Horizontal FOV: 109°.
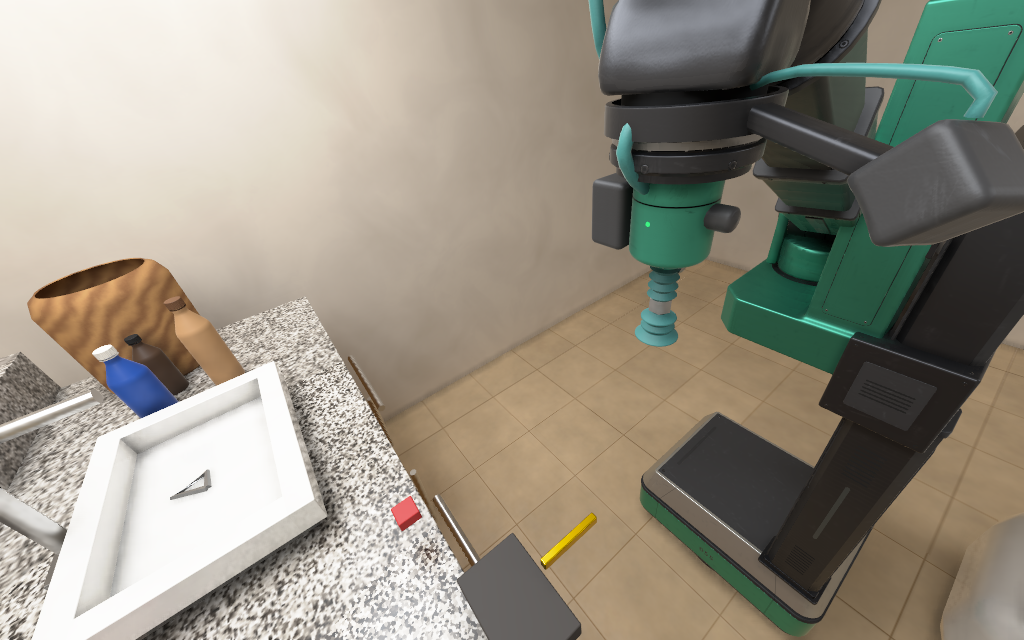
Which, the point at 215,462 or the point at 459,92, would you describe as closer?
the point at 215,462

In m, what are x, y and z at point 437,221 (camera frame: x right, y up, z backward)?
(-0.349, 0.462, -1.729)

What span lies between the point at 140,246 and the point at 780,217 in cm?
179.1

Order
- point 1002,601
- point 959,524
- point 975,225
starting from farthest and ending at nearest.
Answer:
point 959,524, point 1002,601, point 975,225

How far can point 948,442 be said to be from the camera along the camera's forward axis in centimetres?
151.8

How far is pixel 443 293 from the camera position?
1.905 metres

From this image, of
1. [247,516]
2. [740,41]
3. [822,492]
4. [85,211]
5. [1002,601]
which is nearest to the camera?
[740,41]

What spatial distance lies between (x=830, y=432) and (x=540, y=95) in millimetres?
2034

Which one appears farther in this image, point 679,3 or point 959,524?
point 959,524

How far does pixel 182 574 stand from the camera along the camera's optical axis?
48.1 centimetres

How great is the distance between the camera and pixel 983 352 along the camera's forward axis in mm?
531

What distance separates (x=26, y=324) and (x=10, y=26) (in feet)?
2.553

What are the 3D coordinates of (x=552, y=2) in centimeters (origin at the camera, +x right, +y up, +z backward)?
(18.1, 141.8, -164.6)

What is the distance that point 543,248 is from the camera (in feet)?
7.217

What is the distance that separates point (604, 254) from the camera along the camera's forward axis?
2566 millimetres

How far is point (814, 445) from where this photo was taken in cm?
158.0

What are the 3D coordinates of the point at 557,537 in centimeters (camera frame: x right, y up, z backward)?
(17.4, -82.9, -140.6)

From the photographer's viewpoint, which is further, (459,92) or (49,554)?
(459,92)

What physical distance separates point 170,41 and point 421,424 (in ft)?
5.555

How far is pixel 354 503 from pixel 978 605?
1492 millimetres

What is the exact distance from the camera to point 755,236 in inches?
104.41

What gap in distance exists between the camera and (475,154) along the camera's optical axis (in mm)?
1711

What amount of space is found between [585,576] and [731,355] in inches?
56.98
